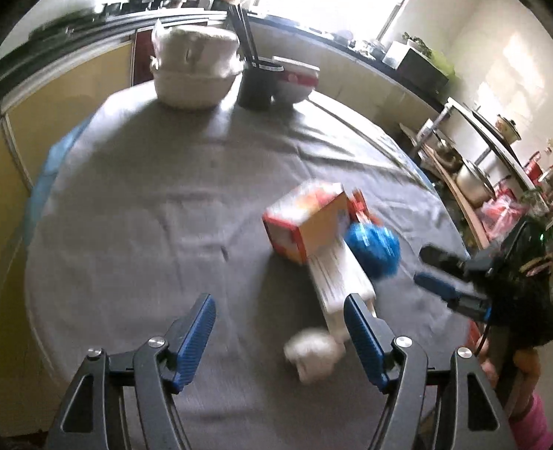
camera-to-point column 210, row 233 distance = 23.6 cm
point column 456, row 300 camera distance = 19.0 cm
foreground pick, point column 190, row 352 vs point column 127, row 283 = Point column 190, row 352
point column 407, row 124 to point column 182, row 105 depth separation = 104.0 cm
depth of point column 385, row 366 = 6.4 cm
